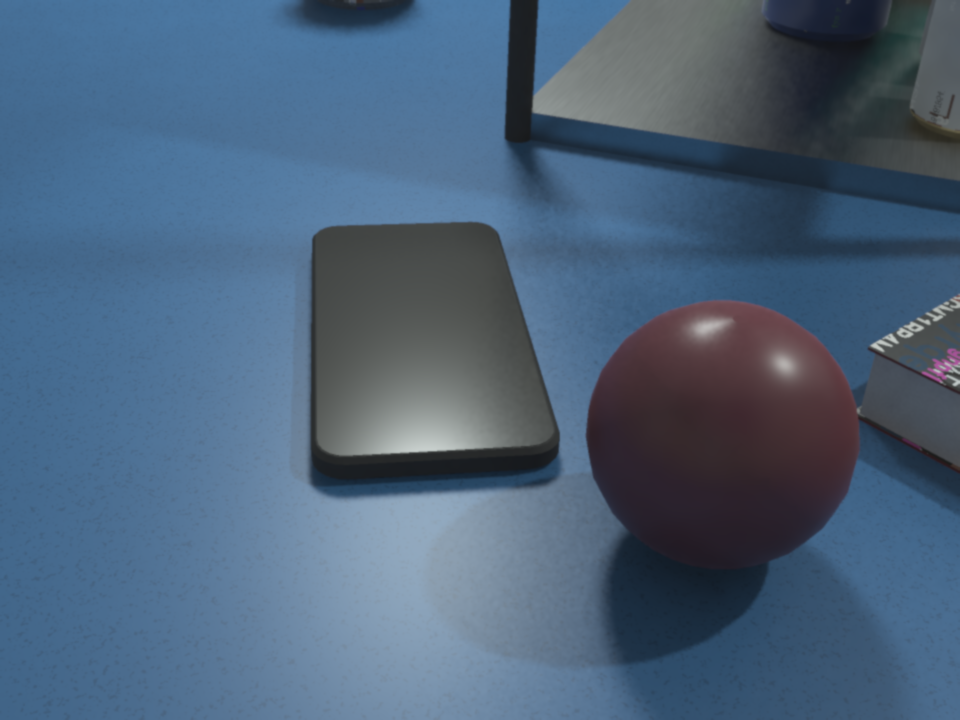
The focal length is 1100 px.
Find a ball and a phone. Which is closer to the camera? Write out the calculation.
Ball: pixel (722, 434), depth: about 24.5 cm
Phone: pixel (422, 355), depth: about 35.1 cm
Depths: 24.5 < 35.1
Closer: ball
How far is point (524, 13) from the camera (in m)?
0.492
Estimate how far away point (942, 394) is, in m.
0.318
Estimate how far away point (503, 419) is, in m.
0.323
